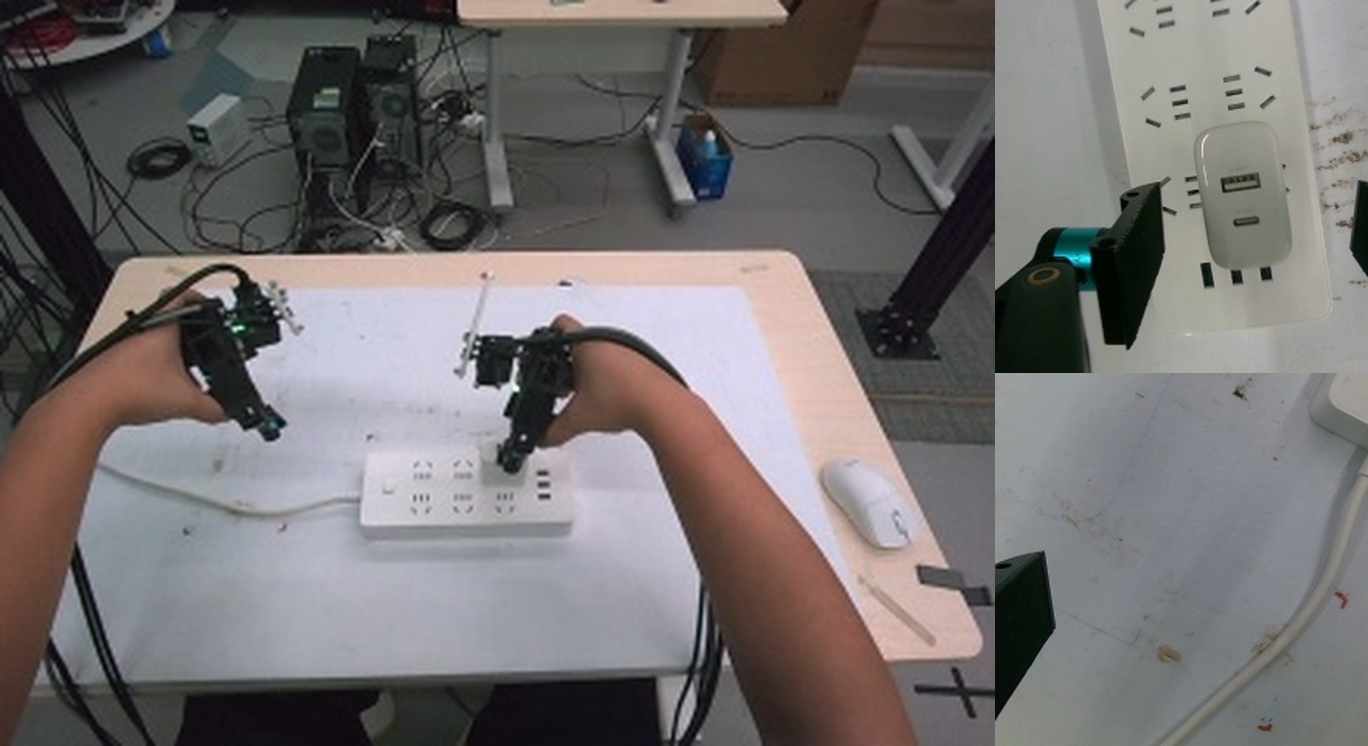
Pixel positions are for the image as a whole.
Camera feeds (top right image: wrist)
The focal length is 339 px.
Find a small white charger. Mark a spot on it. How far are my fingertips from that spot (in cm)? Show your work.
Where the fingertips would meet: at (1249, 205), depth ~ 11.2 cm
Small white charger: at (1244, 193), depth ~ 14.3 cm
Ahead = object depth - fingertip depth = 14.3 - 11.2 = 3.1 cm
Right of the fingertips ~ 0.0 cm
Down from the fingertips ~ -0.3 cm
Total distance = sqrt(ahead**2 + right**2 + down**2) = sqrt(3.1**2 + 0.0**2 + (-0.3)**2) = 3.1 cm
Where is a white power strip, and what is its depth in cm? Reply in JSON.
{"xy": [1151, 101], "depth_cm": 15.8}
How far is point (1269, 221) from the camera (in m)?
0.144
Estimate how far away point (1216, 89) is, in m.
0.155
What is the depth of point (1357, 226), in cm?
10.3
